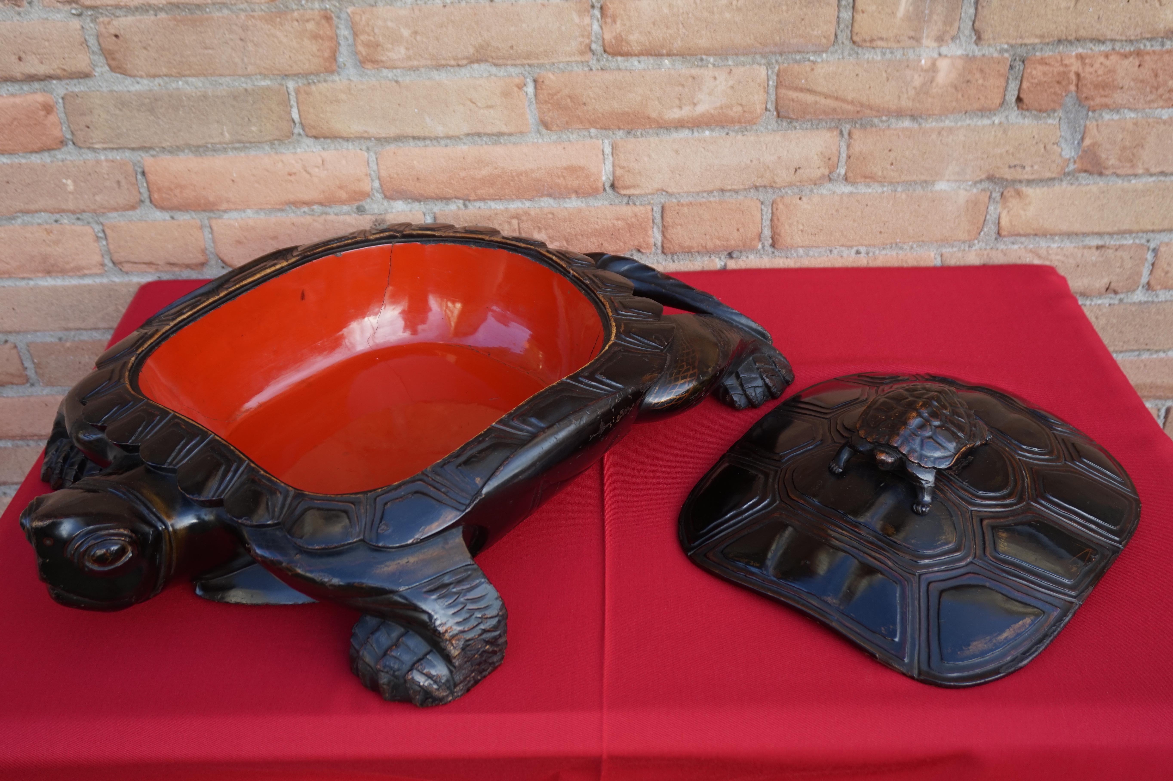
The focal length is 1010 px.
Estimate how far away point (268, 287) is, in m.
0.971
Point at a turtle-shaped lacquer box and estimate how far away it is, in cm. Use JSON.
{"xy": [373, 429], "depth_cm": 91.3}
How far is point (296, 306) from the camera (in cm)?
99.3
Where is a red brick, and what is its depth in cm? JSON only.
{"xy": [220, 43], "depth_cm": 109.3}
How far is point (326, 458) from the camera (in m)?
0.883
